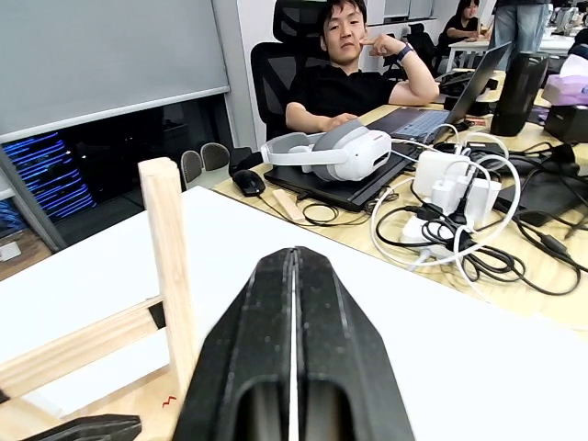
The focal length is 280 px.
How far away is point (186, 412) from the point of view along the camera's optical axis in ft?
0.171

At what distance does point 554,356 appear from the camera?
0.891 ft

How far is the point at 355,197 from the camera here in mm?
500

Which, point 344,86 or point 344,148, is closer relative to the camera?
point 344,148

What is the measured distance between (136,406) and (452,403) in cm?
29.5

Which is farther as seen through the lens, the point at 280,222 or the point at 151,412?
the point at 280,222

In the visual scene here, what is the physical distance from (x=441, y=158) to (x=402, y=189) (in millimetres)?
93

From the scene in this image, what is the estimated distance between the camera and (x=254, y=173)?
0.592 m

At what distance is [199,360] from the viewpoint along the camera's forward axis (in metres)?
0.059

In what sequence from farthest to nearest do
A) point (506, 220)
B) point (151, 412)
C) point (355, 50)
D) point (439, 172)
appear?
1. point (355, 50)
2. point (439, 172)
3. point (506, 220)
4. point (151, 412)

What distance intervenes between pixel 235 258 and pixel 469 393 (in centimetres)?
31.6

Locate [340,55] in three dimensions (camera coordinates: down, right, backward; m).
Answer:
(-0.675, 0.174, -1.041)

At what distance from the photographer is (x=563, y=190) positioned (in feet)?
1.514

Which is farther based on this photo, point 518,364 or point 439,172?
point 439,172

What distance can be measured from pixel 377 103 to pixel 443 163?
0.732 metres

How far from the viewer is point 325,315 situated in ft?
0.208

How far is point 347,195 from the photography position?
50.5 cm

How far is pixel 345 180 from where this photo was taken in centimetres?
54.6

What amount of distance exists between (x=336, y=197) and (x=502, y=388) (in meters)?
0.346

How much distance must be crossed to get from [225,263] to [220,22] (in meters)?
1.473

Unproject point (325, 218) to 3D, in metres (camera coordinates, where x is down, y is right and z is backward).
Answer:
(-0.033, 0.057, -0.488)

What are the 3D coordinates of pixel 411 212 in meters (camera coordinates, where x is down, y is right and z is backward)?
(-0.041, 0.200, -0.475)

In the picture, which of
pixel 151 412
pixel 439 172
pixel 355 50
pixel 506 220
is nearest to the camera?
pixel 151 412
